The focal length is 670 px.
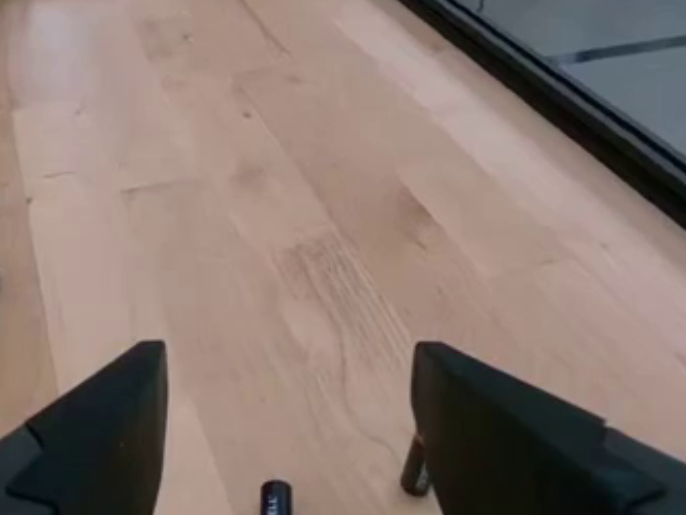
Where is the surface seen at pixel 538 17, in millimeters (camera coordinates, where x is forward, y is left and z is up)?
(2734, -737, 930)

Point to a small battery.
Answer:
(414, 474)

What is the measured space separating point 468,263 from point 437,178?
6.7 cm

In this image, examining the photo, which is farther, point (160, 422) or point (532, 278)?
point (532, 278)

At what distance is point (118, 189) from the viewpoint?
13.26 inches

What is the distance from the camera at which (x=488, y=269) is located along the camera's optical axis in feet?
1.07

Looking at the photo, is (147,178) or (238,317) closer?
(238,317)

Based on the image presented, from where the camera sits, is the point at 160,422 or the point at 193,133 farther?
the point at 193,133

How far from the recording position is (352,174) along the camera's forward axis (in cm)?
37.0

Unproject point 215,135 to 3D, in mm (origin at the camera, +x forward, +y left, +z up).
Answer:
(383, 75, 71)

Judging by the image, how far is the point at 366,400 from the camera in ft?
0.85

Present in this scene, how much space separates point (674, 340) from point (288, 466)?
17.5 centimetres

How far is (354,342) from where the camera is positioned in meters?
0.28

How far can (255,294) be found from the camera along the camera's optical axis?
0.29 m

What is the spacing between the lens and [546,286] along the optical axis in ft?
1.05

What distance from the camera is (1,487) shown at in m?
0.06

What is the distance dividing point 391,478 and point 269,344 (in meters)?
0.07

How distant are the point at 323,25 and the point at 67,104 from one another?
0.21m
